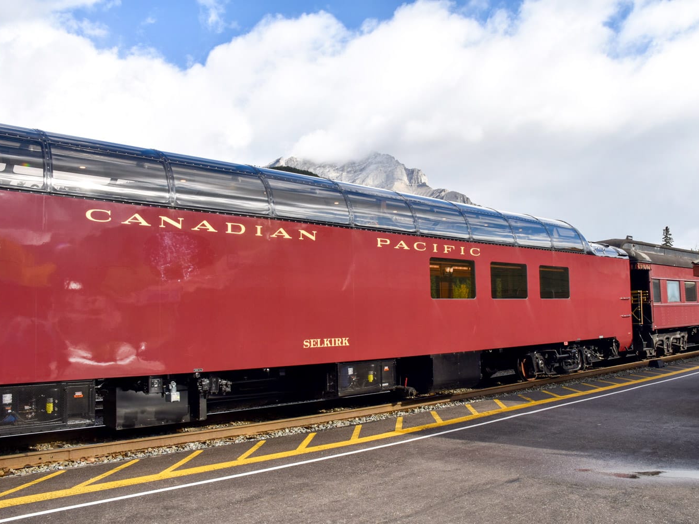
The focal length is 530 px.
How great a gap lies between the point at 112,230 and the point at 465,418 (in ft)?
21.6

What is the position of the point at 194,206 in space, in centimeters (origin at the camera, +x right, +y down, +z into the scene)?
(-228, -83, 782)

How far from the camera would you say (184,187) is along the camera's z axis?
7799mm

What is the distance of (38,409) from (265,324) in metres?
3.16

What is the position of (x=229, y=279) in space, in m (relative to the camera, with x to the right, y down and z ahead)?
(-1.81, 0.27, 7.95)

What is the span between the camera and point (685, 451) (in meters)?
7.11

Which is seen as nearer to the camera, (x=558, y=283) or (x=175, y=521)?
(x=175, y=521)

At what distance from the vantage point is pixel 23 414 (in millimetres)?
6422

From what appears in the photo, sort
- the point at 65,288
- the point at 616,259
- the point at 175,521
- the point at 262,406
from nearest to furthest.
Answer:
the point at 175,521, the point at 65,288, the point at 262,406, the point at 616,259

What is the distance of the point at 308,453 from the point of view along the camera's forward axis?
24.1 ft

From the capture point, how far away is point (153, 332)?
23.8 ft

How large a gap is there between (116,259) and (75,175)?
3.94ft

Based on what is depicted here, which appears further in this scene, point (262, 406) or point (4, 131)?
point (262, 406)

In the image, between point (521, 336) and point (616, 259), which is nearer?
point (521, 336)

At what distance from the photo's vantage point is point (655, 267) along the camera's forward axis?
17.7 meters

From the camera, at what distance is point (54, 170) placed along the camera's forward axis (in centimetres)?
680

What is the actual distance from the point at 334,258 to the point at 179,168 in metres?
2.92

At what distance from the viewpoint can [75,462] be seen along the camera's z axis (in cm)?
694

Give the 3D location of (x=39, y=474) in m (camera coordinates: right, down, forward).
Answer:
(-3.80, 2.61, 6.50)

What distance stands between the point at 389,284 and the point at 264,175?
306cm

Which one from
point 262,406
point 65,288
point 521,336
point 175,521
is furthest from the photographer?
point 521,336

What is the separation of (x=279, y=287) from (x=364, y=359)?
2.19 m

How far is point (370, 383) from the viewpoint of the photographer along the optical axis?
9615 millimetres
